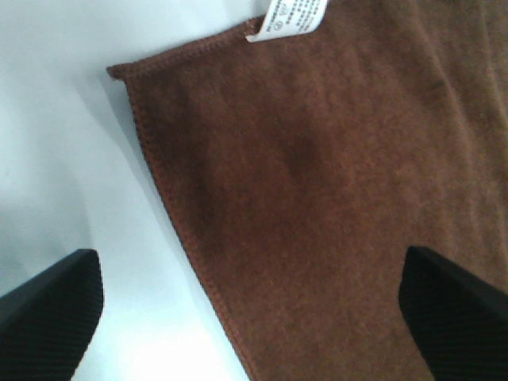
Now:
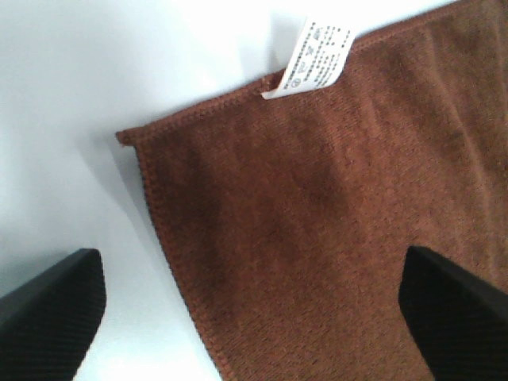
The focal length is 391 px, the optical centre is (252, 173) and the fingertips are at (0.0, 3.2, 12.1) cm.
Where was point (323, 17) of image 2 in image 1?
out of view
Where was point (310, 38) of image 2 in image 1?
out of view
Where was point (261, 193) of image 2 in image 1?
[247, 133]
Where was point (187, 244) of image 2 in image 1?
[178, 178]
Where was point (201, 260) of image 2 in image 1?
[191, 195]
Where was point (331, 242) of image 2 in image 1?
[315, 184]
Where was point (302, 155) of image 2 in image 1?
[286, 99]
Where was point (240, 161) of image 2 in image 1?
[227, 102]
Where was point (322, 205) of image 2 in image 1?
[306, 149]
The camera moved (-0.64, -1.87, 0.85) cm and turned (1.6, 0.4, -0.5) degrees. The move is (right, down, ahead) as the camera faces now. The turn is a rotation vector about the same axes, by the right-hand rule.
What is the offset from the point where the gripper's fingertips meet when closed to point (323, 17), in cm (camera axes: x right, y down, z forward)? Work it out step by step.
In image 1: out of view, so can't triangulate
Depth by eye ≈ 13.3 cm
Right of the camera = (x − centre x) × depth ÷ focal length = (323 − 252) × 13.3 ÷ 391 = 2.4 cm
Down from the camera = (y − centre y) × depth ÷ focal length = (17 − 173) × 13.3 ÷ 391 = -5.3 cm
Offset = (right, down, depth) − fingertips = (2.4, -5.3, 13.3) − (0.0, 3.2, 12.1) = (2.4, -8.5, 1.2) cm
Would the fingertips close on that exact spot? no
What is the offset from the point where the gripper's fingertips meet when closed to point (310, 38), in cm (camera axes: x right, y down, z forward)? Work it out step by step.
In image 1: out of view, so can't triangulate
Depth by eye ≈ 13.4 cm
Right of the camera = (x − centre x) × depth ÷ focal length = (310 − 252) × 13.4 ÷ 391 = 2.0 cm
Down from the camera = (y − centre y) × depth ÷ focal length = (38 − 173) × 13.4 ÷ 391 = -4.6 cm
Offset = (right, down, depth) − fingertips = (2.0, -4.6, 13.4) − (0.0, 3.2, 12.1) = (2.0, -7.8, 1.3) cm
Would the fingertips close on that exact spot? no
